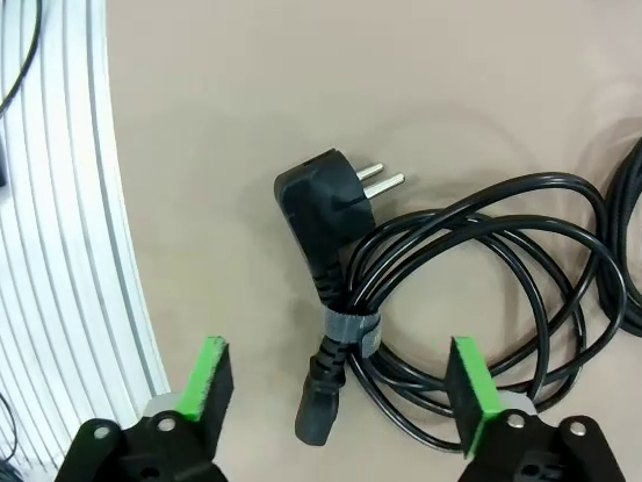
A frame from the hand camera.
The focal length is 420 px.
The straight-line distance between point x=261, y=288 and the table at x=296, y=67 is 4.0 inches.
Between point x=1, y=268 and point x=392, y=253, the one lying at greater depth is point x=1, y=268.
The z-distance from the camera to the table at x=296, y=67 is 6.7 inches.
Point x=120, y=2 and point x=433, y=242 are 7.3 inches apart.
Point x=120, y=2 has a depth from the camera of 6.6 inches.
